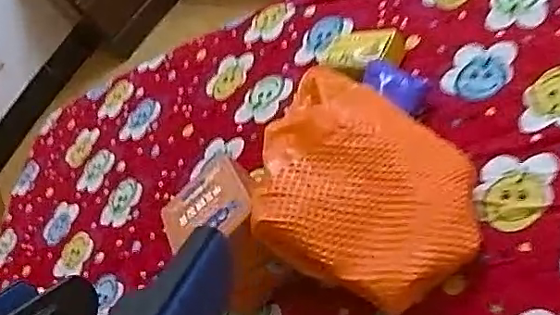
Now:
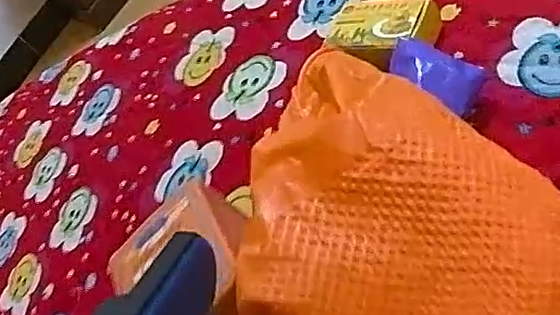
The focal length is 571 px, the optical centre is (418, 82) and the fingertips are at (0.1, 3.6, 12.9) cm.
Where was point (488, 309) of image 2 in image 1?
[410, 228]
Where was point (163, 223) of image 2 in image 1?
[202, 183]
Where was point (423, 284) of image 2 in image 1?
[370, 211]
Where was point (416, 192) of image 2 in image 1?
[367, 153]
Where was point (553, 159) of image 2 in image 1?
[471, 142]
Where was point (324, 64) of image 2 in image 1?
[315, 76]
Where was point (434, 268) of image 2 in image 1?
[377, 201]
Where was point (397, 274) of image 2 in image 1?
[353, 205]
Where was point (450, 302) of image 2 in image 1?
[388, 224]
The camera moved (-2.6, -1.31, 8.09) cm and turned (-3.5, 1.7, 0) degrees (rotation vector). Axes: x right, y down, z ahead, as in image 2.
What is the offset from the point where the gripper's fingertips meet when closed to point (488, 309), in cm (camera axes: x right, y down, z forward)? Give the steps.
Match in image 1: (410, 228)
Lens distortion: too large to triangulate
Depth by eye ≈ 12.3 cm
Right of the camera ≈ 1.6 cm
Down from the camera ≈ 5.2 cm
Offset = (right, down, depth) - fingertips = (1.6, 5.2, 12.3) - (0.1, 3.6, 12.9) = (1.5, 1.6, -0.6) cm
Is that point where the fingertips would close? maybe
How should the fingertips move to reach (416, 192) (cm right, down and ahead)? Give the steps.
Match in image 1: (367, 153)
Lens distortion: small
Corrected for the turn = (367, 153) rotated by (3.5, -1.7, 0) degrees = (350, 118)
Parallax in y = 118 - 192 = -74 px
Pixels from centre = 118 - 82 = 36 px
Depth = (focal length · move down - pixels from centre · move ahead) / parallax = (571 · (-1.31) - 36 · 8.09) / (-74) = (-748.01 - 291.24) / (-74) = -1039.25 / (-74) = 14.0 cm
Right of the camera = (x - centre x) · depth / focal length = (416 - 418) · 14.0 / 571 = 0.0 cm
Down from the camera = (y - centre y) · depth / focal length = (192 - 82) · 14.0 / 571 = 2.7 cm
Offset = (right, down, depth) - fingertips = (0.0, 2.7, 14.0) - (0.1, 3.6, 12.9) = (-0.1, -0.9, 1.1) cm
Is that point where the fingertips would close? maybe
